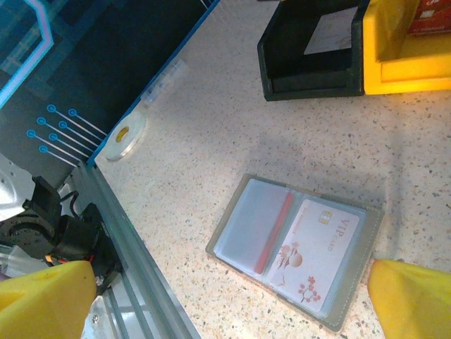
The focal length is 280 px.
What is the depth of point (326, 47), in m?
0.360
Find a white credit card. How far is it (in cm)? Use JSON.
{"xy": [304, 268], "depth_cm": 23.7}
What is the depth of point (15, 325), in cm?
6.2
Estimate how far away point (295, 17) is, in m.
0.360
